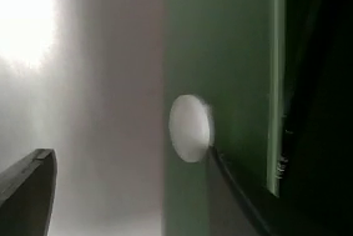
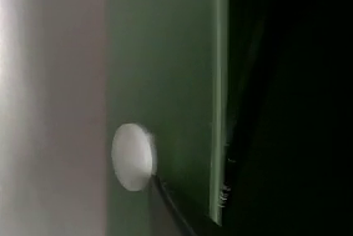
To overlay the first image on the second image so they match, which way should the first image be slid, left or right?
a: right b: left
b

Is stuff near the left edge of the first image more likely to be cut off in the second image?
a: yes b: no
a

